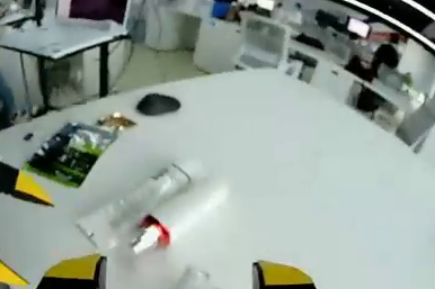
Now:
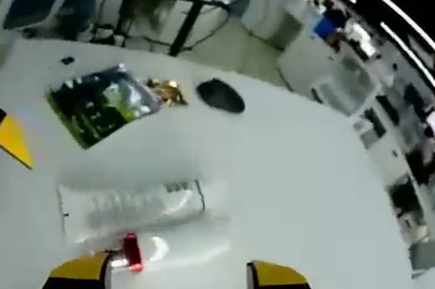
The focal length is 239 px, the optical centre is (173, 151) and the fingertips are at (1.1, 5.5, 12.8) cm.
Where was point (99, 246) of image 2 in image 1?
[128, 240]
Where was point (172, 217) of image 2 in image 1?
[168, 193]
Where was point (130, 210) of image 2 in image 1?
[136, 204]
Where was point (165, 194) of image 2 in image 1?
[154, 182]
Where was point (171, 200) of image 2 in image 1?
[161, 183]
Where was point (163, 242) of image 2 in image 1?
[172, 211]
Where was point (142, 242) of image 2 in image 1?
[157, 216]
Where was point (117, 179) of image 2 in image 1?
[115, 191]
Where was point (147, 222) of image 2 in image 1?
[152, 205]
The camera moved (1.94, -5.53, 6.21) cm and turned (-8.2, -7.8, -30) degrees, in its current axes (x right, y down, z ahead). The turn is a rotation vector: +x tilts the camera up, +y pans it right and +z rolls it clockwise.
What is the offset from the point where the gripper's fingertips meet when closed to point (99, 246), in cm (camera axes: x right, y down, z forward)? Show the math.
Match in image 1: (128, 240)
Lens distortion: large, but it has little effect on this depth
With the camera's turn undone = (128, 240) rotated by (8.2, 7.8, 30) degrees = (133, 179)
Parallax in y = 179 - 246 = -67 px
Pixels from centre = 179 - 151 = 28 px
Depth = (focal length * move down - pixels from centre * move ahead) / parallax = (239 * (-5.53) - 28 * 6.21) / (-67) = (-1321.67 - 173.88) / (-67) = -1495.55 / (-67) = 22.3 cm
Right of the camera ~ -7.6 cm
Down from the camera ~ 9.8 cm
From the fingertips = (right, down, depth) - fingertips = (-7.6, 9.8, 22.3) - (1.1, 5.5, 12.8) = (-8.7, 4.3, 9.5) cm
Would the fingertips close on that exact spot? no
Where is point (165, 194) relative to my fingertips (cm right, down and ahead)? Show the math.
Match in image 1: (154, 182)
Lens distortion: small
With the camera's turn undone = (154, 182) rotated by (8.2, 7.8, 30) degrees = (181, 144)
Parallax in y = 144 - 194 = -50 px
Pixels from centre = 144 - 151 = -7 px
Depth = (focal length * move down - pixels from centre * move ahead) / parallax = (239 * (-5.53) - (-7) * 6.21) / (-50) = (-1321.67 - (-43.47)) / (-50) = -1278.2 / (-50) = 25.6 cm
Right of the camera = (x - centre x) * depth / focal length = (165 - 173) * 25.6 / 239 = -0.9 cm
Down from the camera = (y - centre y) * depth / focal length = (194 - 151) * 25.6 / 239 = 4.6 cm
From the fingertips = (right, down, depth) - fingertips = (-0.9, 4.6, 25.6) - (1.1, 5.5, 12.8) = (-2.0, -0.9, 12.8) cm
Would the fingertips close on that exact spot? no
